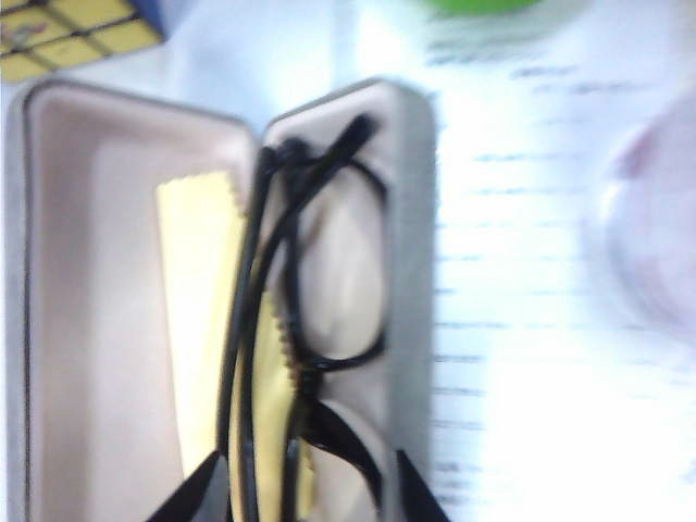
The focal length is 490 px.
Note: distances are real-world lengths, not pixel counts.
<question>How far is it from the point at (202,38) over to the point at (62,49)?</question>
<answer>About 4.2 centimeters, straight-line.</answer>
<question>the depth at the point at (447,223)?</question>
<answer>Estimated at 15.8 centimeters.</answer>
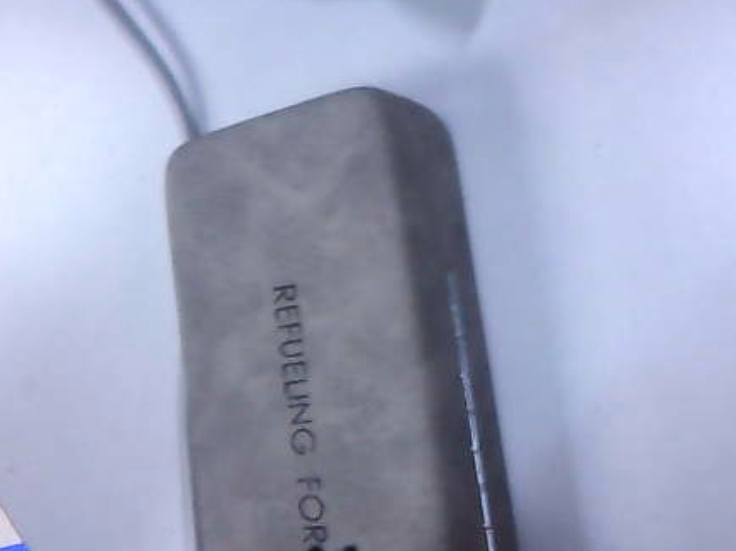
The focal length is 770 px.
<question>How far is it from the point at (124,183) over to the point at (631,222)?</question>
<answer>About 15.2 centimeters, straight-line.</answer>
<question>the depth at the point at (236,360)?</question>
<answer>Estimated at 17.4 centimeters.</answer>
